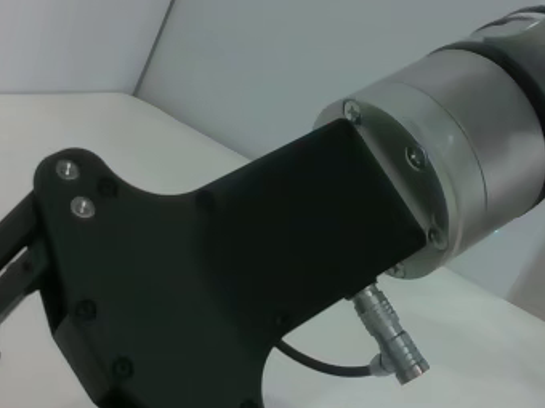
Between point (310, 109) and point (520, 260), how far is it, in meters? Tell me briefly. Roughly 0.224 meters.
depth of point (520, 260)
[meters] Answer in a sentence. Its depth is about 0.830 meters.
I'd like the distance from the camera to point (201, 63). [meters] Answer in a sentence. The camera is 0.893 meters from point (201, 63).
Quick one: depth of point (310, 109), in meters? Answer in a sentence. Its depth is about 0.865 meters.
